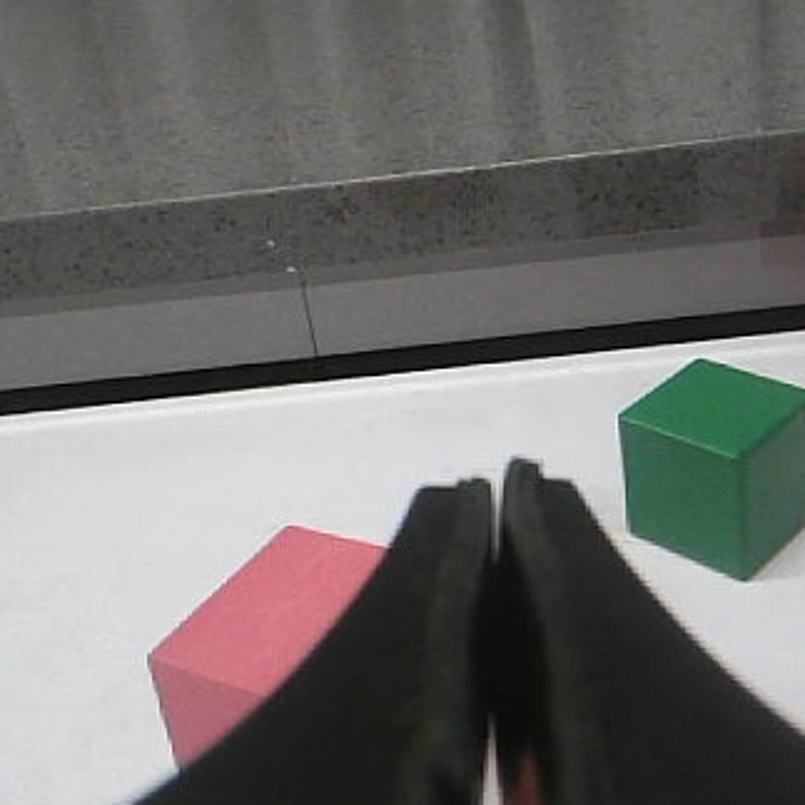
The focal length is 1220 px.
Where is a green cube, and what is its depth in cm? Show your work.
Position in the image: (721, 439)
Endpoints: (715, 364), (723, 571)
Size in the image = √((723 − 715)² + (571 − 364)²) = 207 px
Actual size ≈ 7.0 cm
Distance from the camera = focal length × actual size / size in the image = 1220 × 7.0 / 207 = 41.3 cm
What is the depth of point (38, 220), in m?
0.52
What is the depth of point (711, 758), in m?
0.07
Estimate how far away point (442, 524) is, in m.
0.10
